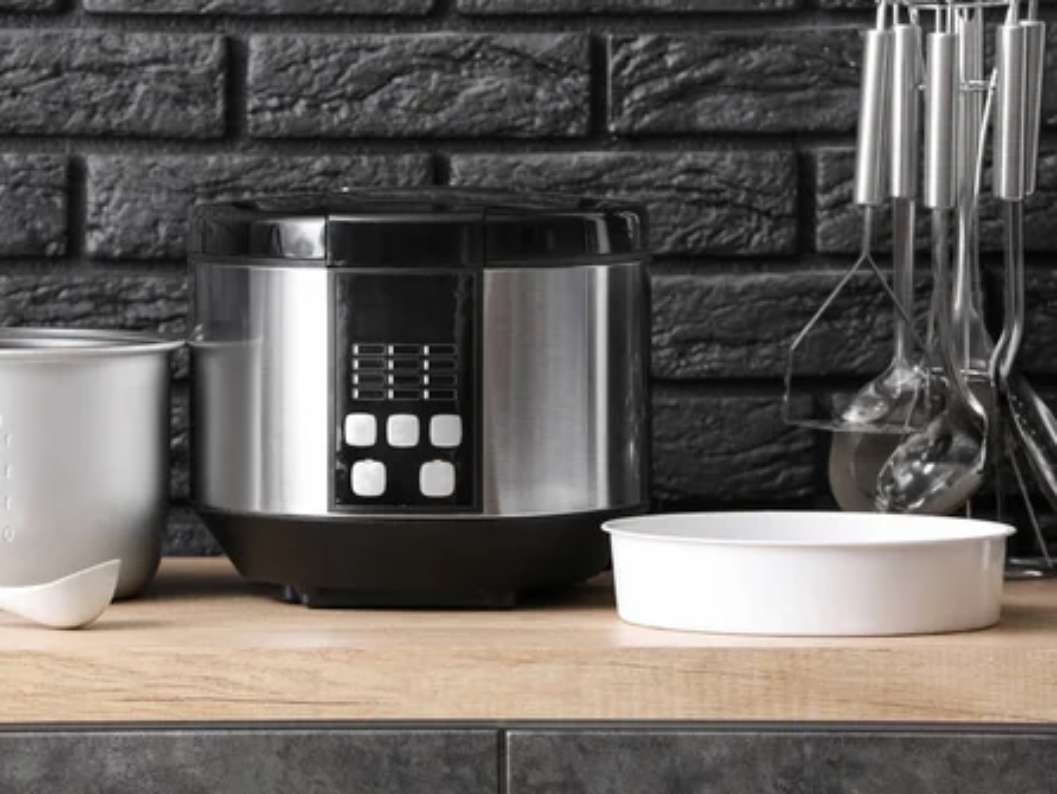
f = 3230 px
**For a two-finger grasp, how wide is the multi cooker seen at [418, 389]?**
Approximately 0.26 metres

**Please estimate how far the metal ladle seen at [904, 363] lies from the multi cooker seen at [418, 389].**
Approximately 0.35 metres

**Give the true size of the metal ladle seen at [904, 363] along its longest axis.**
Approximately 0.30 metres

